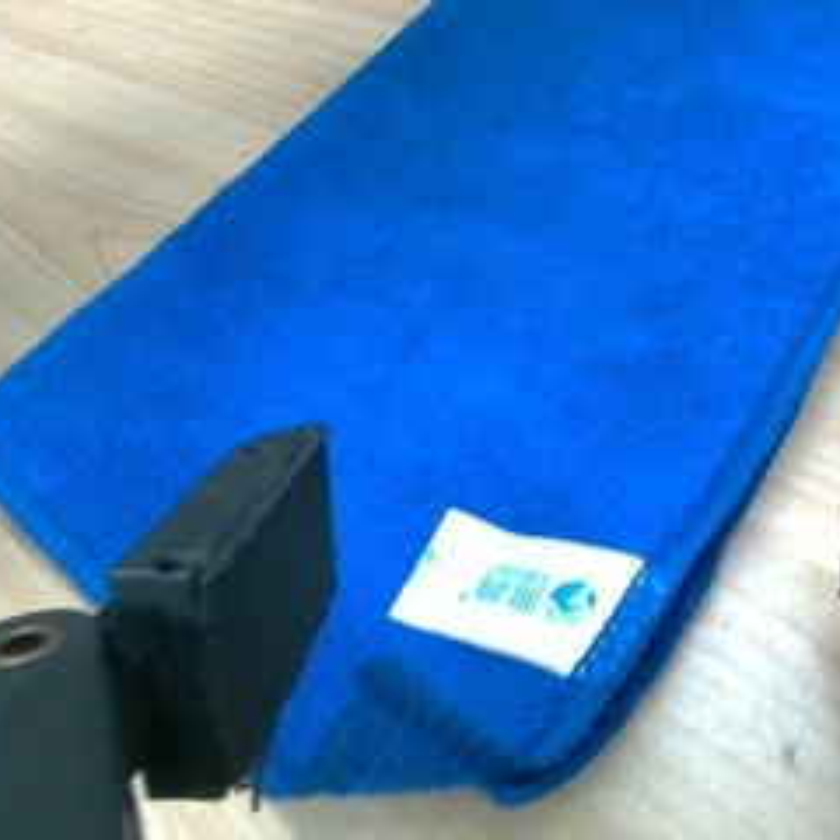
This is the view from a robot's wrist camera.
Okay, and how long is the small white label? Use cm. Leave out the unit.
3.4
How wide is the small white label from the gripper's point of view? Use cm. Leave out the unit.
2.0
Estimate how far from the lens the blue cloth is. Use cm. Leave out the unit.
16.4
